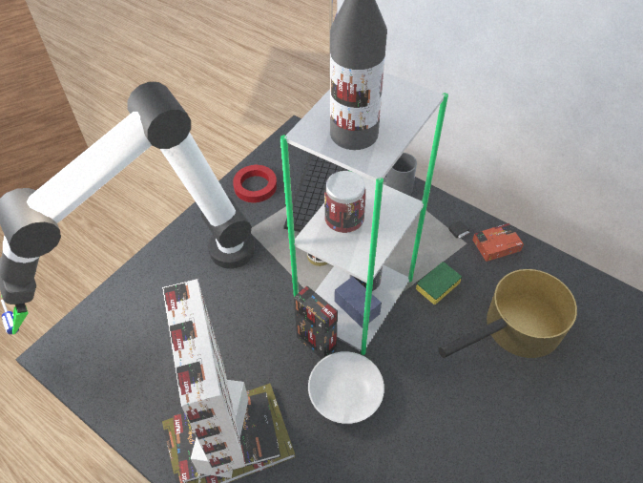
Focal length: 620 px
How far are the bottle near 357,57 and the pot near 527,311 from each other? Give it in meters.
The bottle near 357,57 and the pot near 527,311 are 0.83 m apart.
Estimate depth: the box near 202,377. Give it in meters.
The camera's distance to the box near 202,377 comes out to 0.86 m.
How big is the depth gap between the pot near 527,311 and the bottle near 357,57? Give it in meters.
The depth offset of the pot near 527,311 relative to the bottle near 357,57 is 0.60 m.
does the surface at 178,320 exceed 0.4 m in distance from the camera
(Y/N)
Y
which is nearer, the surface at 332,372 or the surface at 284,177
Looking at the surface at 332,372 and the surface at 284,177, what sits nearer the lens is the surface at 284,177.
